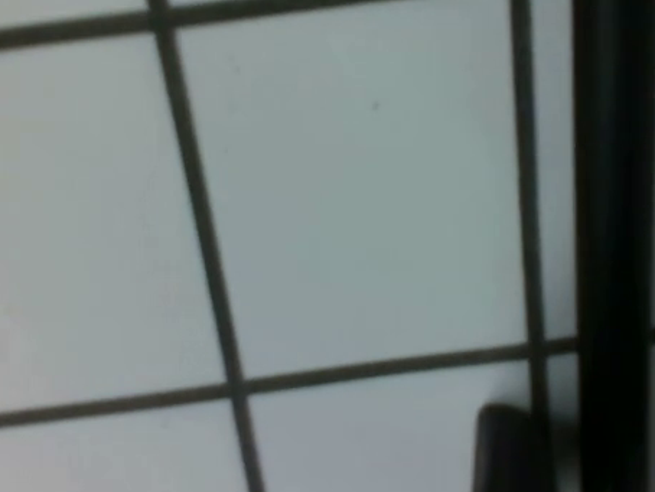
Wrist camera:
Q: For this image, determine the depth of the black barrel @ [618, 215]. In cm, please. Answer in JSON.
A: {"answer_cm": 10.4}
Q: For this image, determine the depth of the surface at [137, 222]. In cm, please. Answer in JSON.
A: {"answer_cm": 10.8}
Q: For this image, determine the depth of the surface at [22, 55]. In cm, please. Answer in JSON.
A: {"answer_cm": 9.8}
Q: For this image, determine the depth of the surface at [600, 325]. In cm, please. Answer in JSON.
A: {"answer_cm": 11.1}
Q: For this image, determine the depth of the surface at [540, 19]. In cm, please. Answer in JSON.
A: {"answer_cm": 9.8}
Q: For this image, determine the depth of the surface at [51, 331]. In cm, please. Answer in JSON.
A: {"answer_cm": 11.4}
